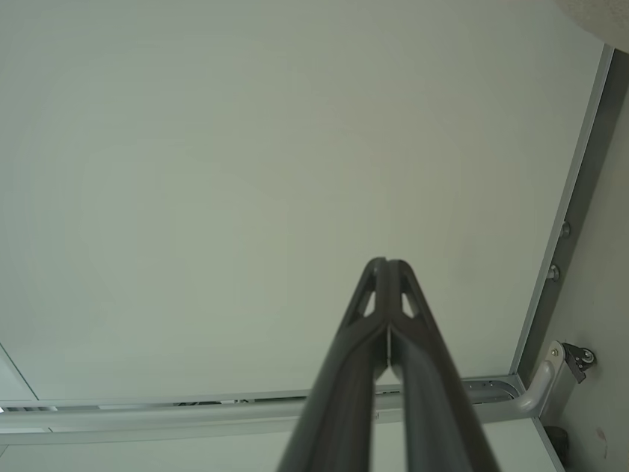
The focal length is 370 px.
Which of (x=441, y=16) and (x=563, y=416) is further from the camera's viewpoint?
(x=563, y=416)

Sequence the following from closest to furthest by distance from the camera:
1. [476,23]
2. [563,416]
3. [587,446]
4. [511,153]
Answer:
[476,23] → [511,153] → [587,446] → [563,416]

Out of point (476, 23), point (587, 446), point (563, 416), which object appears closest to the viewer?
point (476, 23)

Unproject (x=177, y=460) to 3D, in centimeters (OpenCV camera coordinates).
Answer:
(-27.5, 45.6, 78.1)

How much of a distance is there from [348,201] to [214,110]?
10.37 inches

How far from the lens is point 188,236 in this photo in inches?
27.98

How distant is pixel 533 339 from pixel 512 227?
38.7 cm

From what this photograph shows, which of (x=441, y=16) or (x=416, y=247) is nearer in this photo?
(x=441, y=16)

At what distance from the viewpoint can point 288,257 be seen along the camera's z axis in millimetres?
729

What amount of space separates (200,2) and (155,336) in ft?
2.118

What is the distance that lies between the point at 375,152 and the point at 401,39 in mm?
178

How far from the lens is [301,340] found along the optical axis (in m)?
0.830

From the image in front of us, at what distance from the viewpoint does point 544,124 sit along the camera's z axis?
0.568 metres

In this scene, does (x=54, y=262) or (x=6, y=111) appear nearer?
(x=6, y=111)

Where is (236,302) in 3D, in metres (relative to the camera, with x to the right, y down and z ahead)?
(-0.155, 0.137, 0.783)

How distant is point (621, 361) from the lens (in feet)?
1.848

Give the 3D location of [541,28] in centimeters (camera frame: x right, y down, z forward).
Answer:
(34.1, -31.7, 50.1)

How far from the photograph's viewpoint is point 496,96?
1.823 feet

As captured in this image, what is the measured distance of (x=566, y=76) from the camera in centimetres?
52.7

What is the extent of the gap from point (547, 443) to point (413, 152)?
0.661 meters

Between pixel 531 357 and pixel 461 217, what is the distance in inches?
19.37

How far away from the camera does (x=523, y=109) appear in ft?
1.836

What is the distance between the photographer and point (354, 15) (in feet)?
1.727
